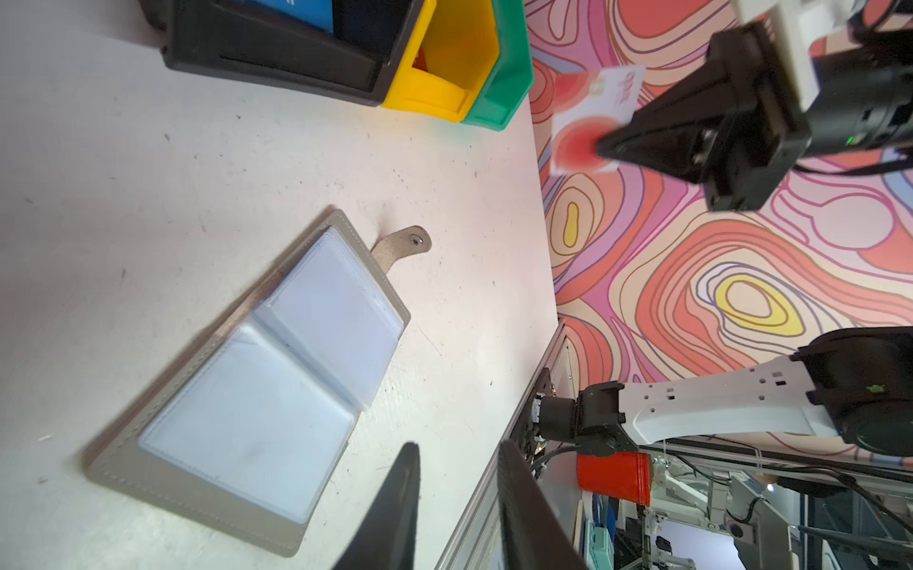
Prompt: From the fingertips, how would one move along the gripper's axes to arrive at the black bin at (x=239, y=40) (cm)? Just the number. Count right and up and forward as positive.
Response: (-9.1, +11.2, +10.2)

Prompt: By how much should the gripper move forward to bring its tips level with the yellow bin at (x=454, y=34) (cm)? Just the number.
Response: 29.2

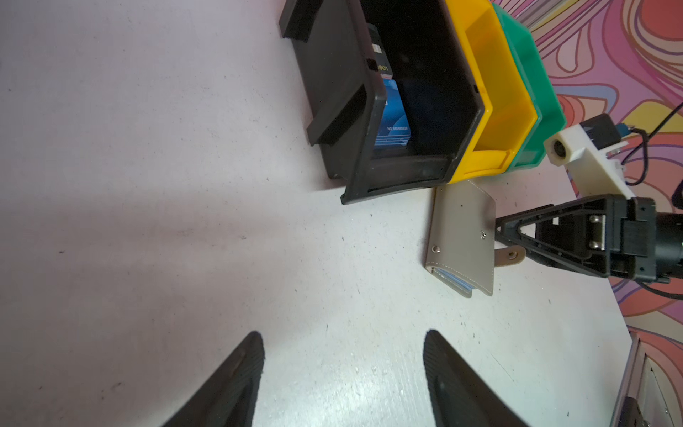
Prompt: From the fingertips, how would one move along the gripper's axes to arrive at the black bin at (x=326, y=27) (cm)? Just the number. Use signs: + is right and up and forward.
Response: (-0.9, +11.8, +13.2)

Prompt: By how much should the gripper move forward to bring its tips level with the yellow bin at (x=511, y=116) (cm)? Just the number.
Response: 22.8

